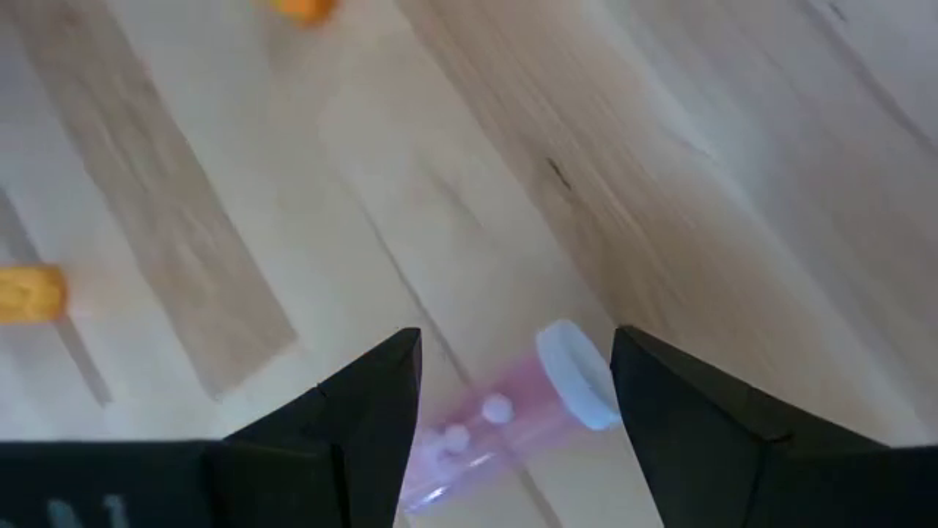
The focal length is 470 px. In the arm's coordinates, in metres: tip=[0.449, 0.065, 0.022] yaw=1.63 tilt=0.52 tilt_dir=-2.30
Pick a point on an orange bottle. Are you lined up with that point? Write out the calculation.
Orange bottle: pixel (34, 291)
Going straight down, the gripper lands at: (540, 335)
Offset right in the image ~ -0.195 m
Offset up in the image ~ 0.010 m
Image right, in the arm's axes = (cos(yaw), sin(yaw)) = (cos(1.63), sin(1.63)) = (-0.059, 0.998)
Image up, in the arm's axes = (-sin(yaw), cos(yaw)) = (-0.998, -0.059)
Move = offset right * image right + offset up * image up = -0.195 * (-0.059, 0.998) + 0.010 * (-0.998, -0.059) = (0.002, -0.195) m
New position = tip + move = (0.449, 0.065) + (0.002, -0.195) = (0.451, -0.130) m
Length of the move = sqrt(0.002**2 + (-0.195)**2) = 0.195 m
Lined up (within 0.02 m)? 0.195 >= 0.02, so no
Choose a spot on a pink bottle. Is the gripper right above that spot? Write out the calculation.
Pink bottle: pixel (551, 396)
Going straight down, the gripper lands at: (540, 335)
Offset right in the image ~ 0.002 m
Offset up in the image ~ -0.017 m
Image right, in the arm's axes = (cos(yaw), sin(yaw)) = (cos(1.63), sin(1.63)) = (-0.059, 0.998)
Image up, in the arm's axes = (-sin(yaw), cos(yaw)) = (-0.998, -0.059)
Move = offset right * image right + offset up * image up = 0.002 * (-0.059, 0.998) + (-0.017) * (-0.998, -0.059) = (0.017, 0.003) m
New position = tip + move = (0.449, 0.065) + (0.017, 0.003) = (0.466, 0.068) m
Length of the move = sqrt(0.017**2 + 0.003**2) = 0.017 m
Lined up (within 0.02 m)? 0.017 < 0.02, so yes
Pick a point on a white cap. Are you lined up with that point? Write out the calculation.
White cap: pixel (572, 358)
Going straight down, the gripper lands at: (540, 335)
Offset right in the image ~ 0.009 m
Offset up in the image ~ -0.005 m
Image right, in the arm's axes = (cos(yaw), sin(yaw)) = (cos(1.63), sin(1.63)) = (-0.059, 0.998)
Image up, in the arm's axes = (-sin(yaw), cos(yaw)) = (-0.998, -0.059)
Move = offset right * image right + offset up * image up = 0.009 * (-0.059, 0.998) + (-0.005) * (-0.998, -0.059) = (0.004, 0.009) m
New position = tip + move = (0.449, 0.065) + (0.004, 0.009) = (0.453, 0.074) m
Length of the move = sqrt(0.004**2 + 0.009**2) = 0.010 m
Lined up (within 0.02 m)? 0.010 < 0.02, so yes
